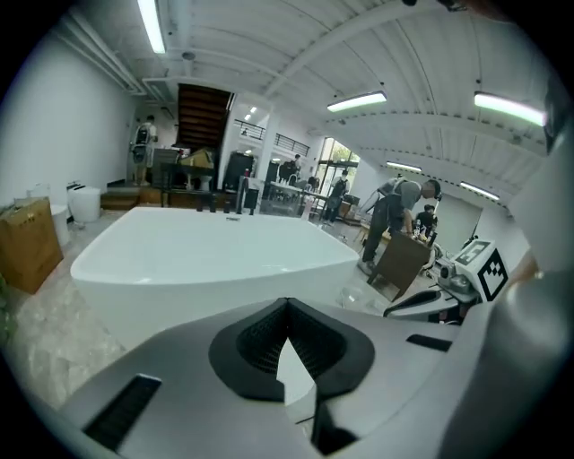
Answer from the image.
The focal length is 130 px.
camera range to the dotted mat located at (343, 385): can't see any dotted mat
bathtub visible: yes
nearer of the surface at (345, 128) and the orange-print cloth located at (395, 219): not visible
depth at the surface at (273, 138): 3.0 metres
